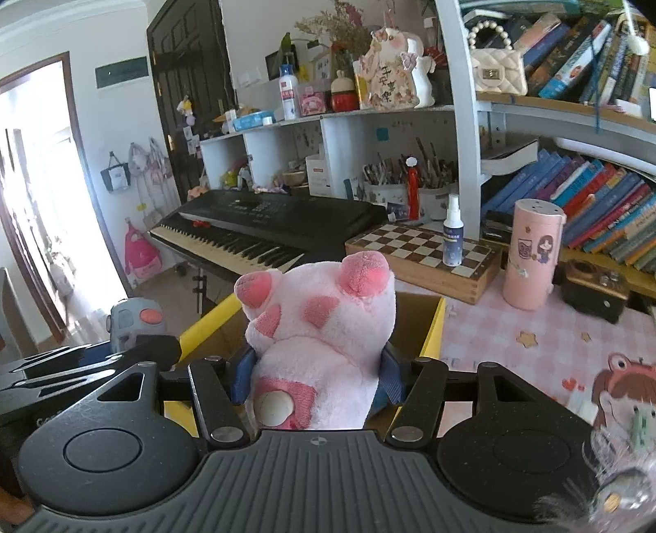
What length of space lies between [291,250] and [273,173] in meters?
0.567

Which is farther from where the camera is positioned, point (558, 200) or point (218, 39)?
point (218, 39)

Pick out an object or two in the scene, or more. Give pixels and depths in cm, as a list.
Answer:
- chessboard case (426,254): 52.9 cm
- yellow cardboard box (435,328): 26.3 cm
- pink plush toy (323,328): 11.4 cm
- pink checked worktop (513,328): 38.8 cm
- pink cylinder tin (533,254): 37.5 cm
- small spray bottle (453,229): 45.0 cm

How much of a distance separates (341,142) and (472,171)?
0.433m

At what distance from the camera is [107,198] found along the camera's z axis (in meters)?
1.874

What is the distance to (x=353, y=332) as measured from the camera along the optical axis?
4.41 inches

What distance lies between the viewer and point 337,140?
2.668 feet

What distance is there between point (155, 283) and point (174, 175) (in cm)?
93.1

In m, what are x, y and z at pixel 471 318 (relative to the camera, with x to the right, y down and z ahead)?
(0.219, 0.078, 0.426)

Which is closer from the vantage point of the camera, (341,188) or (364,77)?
(364,77)

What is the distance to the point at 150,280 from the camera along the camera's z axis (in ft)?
7.503

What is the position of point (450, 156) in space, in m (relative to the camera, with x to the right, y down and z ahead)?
(0.343, -0.306, 0.769)

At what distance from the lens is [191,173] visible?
2.016m

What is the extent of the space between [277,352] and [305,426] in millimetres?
30

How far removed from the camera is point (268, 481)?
0.136 feet

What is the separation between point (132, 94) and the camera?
1772 millimetres

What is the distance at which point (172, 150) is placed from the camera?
2.098m

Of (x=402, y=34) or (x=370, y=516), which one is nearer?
(x=370, y=516)
